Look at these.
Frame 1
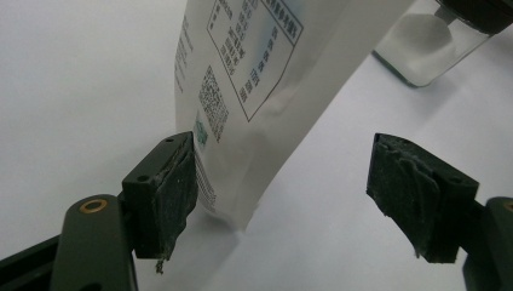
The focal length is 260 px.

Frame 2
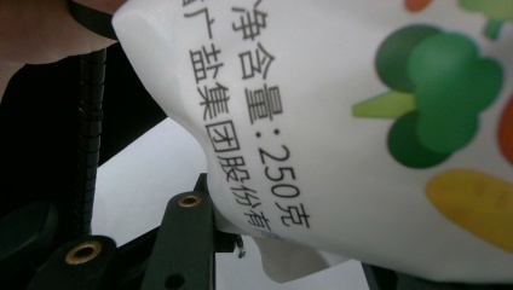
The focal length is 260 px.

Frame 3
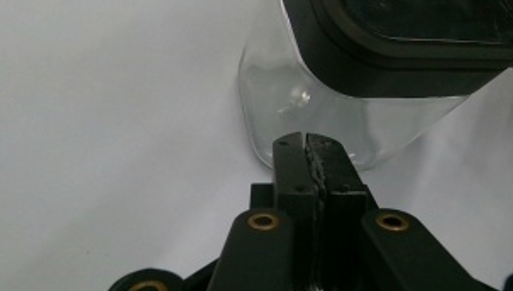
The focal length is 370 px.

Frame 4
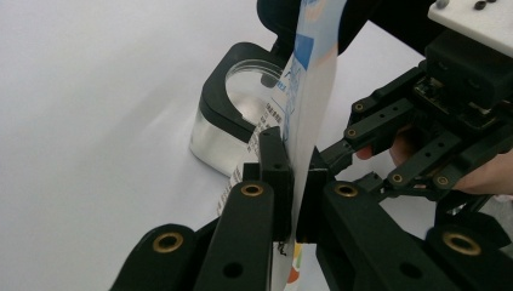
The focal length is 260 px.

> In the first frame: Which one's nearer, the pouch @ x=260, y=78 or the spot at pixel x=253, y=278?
The pouch @ x=260, y=78
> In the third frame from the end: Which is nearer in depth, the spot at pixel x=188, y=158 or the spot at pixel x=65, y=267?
The spot at pixel x=65, y=267
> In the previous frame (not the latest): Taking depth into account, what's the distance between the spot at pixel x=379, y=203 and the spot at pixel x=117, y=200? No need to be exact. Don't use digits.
Twelve centimetres
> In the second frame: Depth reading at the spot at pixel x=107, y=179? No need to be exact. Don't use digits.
Thirty-five centimetres
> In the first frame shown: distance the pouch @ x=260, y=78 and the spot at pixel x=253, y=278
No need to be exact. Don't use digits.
Ten centimetres
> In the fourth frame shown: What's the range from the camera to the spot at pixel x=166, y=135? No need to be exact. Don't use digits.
Twenty-three centimetres
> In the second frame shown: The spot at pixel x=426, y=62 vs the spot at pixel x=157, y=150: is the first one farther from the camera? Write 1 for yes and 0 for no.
0
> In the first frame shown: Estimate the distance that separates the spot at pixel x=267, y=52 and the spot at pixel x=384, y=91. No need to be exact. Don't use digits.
Twenty centimetres
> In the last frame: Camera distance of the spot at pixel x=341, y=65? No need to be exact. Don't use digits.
Thirty-six centimetres
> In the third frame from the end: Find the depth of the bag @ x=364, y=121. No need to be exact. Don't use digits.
Five centimetres
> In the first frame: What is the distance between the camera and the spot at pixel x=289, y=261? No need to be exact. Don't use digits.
Fourteen centimetres
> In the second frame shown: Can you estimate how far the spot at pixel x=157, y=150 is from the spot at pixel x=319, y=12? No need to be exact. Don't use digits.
Thirty-three centimetres
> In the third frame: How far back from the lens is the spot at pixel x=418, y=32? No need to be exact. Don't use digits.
Eleven centimetres
